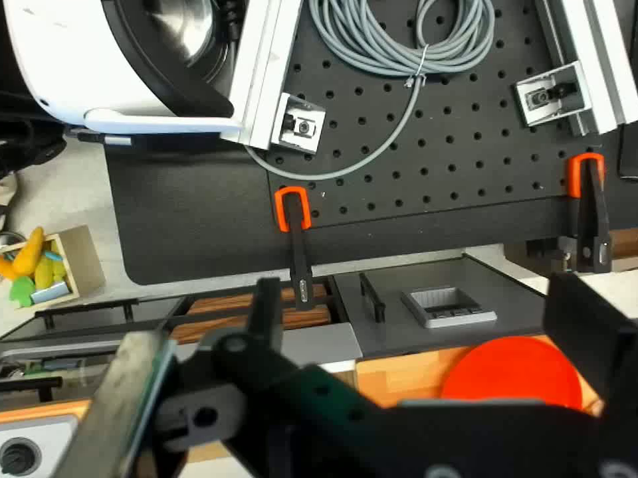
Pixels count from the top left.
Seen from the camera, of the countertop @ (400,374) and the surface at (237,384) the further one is the countertop @ (400,374).
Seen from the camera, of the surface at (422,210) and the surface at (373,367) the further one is the surface at (373,367).
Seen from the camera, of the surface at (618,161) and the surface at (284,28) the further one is the surface at (618,161).
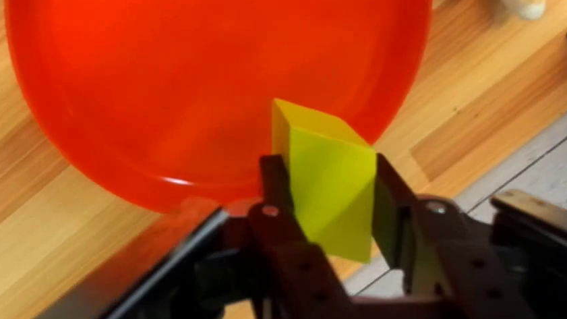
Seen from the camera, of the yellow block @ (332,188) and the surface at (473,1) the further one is the surface at (473,1).
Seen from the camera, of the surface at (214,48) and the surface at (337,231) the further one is the surface at (214,48).
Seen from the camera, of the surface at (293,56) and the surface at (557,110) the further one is the surface at (557,110).
